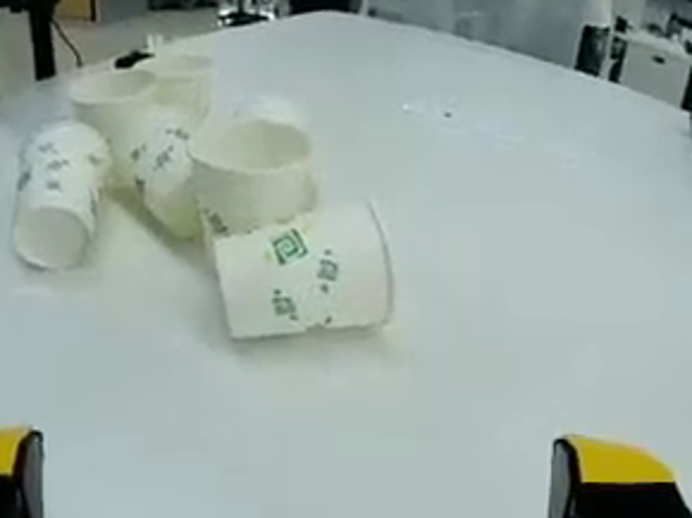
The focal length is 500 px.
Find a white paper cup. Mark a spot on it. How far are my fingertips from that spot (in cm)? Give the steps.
Where the fingertips would meet: pixel (332, 403), depth ≈ 12.8 cm
White paper cup: pixel (277, 170), depth ≈ 26.3 cm
Forward = object depth − fingertip depth = 26.3 − 12.8 = 13.5 cm
Right of the fingertips ≈ -1.8 cm
Down from the fingertips ≈ -7.0 cm
Total distance = √(forward² + right² + down²) = √(13.5² + (-1.8)² + (-7.0)²) = 15.3 cm
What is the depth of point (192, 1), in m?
4.65
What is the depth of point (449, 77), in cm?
77.6
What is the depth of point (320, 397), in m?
0.23
